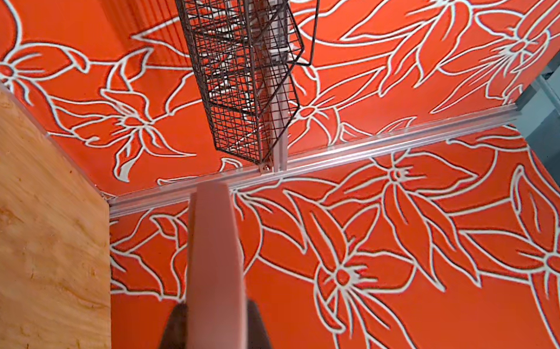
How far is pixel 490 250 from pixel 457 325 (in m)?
0.15

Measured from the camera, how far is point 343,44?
63.7cm

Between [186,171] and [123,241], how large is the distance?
0.21m

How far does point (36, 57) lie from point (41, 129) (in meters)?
0.15

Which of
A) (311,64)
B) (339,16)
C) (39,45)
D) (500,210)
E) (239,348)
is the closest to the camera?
(239,348)

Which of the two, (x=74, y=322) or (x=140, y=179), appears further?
(x=140, y=179)

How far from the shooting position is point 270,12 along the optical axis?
483 millimetres

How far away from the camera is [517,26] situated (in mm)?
723

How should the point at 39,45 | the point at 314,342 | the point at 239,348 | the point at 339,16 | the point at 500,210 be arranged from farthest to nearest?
the point at 500,210 > the point at 314,342 > the point at 339,16 > the point at 39,45 > the point at 239,348

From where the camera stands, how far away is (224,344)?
7.4 centimetres

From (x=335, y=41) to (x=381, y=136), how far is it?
374 mm

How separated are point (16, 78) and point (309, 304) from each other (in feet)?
2.15

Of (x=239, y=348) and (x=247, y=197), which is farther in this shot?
(x=247, y=197)

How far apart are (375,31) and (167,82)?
33.5cm

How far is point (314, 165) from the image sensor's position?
3.116ft

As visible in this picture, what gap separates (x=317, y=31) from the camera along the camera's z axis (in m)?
0.59

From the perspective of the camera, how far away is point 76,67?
51.2 cm

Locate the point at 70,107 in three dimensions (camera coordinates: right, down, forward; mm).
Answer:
(-337, -99, 581)

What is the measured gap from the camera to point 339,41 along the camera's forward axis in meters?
0.63

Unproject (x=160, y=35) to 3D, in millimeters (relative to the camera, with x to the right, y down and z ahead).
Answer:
(-167, -183, 514)

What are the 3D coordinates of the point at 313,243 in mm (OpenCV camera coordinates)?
(60, 125, 893)

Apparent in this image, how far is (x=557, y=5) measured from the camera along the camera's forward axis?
2.299 feet

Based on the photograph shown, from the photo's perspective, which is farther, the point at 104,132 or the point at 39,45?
the point at 104,132
